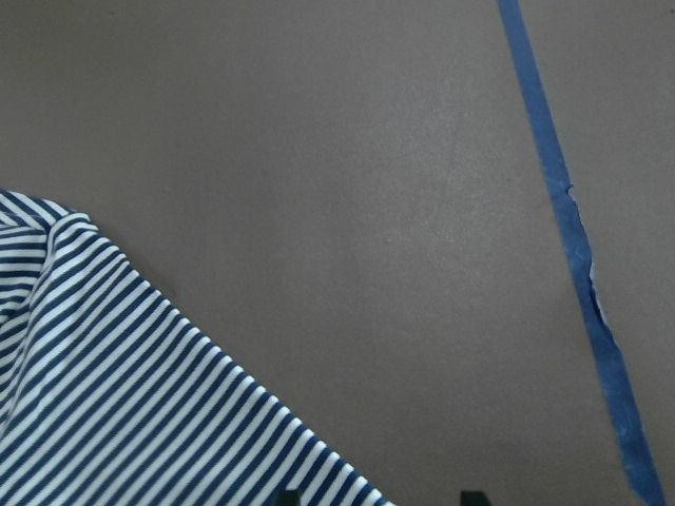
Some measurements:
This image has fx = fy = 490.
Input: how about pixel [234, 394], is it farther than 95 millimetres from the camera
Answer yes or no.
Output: Yes.
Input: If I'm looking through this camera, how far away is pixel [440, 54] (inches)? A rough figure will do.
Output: Roughly 10 inches.
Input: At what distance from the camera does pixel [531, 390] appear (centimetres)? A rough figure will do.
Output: Roughly 18 centimetres.
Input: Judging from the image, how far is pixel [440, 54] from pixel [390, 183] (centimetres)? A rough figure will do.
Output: Roughly 8 centimetres.
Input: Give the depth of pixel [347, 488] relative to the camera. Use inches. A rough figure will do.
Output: Roughly 7 inches.
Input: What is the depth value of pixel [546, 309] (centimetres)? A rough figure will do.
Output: Roughly 19 centimetres.
